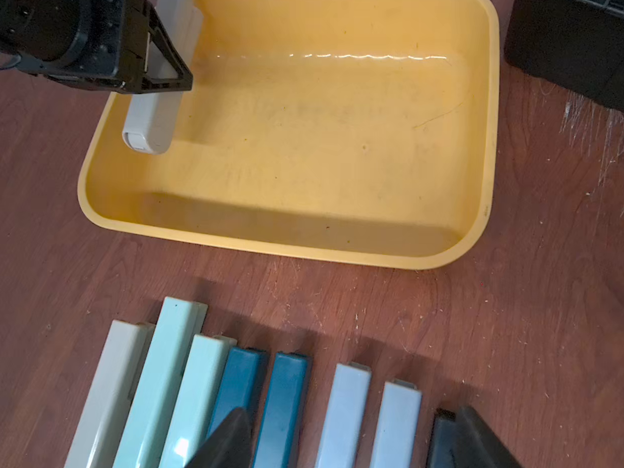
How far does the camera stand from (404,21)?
332mm

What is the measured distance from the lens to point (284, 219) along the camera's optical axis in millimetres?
339

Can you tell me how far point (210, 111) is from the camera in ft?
1.330

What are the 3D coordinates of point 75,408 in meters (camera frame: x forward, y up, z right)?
(0.343, -0.149, -0.213)

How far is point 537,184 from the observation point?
283mm

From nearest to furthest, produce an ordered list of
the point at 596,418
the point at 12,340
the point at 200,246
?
the point at 596,418 < the point at 200,246 < the point at 12,340

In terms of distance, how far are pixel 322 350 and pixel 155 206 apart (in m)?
0.230

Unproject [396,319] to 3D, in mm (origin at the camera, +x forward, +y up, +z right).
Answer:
(285, -69, 74)

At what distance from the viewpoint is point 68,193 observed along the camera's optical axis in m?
0.425

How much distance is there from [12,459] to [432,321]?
39.3cm

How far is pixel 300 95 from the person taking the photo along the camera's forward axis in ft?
1.244

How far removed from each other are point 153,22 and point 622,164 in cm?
41.3

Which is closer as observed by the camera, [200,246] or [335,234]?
[335,234]

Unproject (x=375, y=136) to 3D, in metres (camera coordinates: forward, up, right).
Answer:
(0.340, 0.093, 0.067)

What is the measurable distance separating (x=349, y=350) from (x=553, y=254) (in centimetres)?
19.0

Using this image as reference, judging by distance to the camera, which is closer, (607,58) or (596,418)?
(596,418)

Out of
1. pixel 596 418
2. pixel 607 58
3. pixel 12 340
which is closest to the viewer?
pixel 596 418

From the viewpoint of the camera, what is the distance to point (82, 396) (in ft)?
1.132

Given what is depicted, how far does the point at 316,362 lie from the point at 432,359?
0.321ft

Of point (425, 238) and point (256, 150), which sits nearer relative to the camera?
point (425, 238)

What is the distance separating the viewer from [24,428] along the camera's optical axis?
13.77 inches

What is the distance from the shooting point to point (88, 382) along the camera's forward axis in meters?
0.347

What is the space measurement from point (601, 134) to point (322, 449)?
1.133 ft
